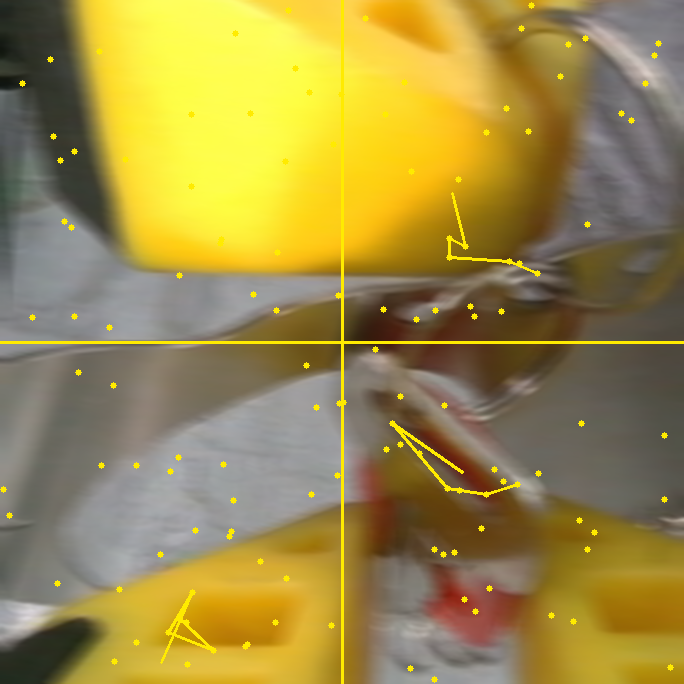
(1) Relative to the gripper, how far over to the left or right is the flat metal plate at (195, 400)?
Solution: left by 3.4 cm
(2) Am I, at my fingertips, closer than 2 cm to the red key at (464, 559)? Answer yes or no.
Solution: yes
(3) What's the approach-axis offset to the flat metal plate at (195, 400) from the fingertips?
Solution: 1.8 cm
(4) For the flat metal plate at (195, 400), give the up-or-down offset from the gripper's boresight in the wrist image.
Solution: up by 0.6 cm
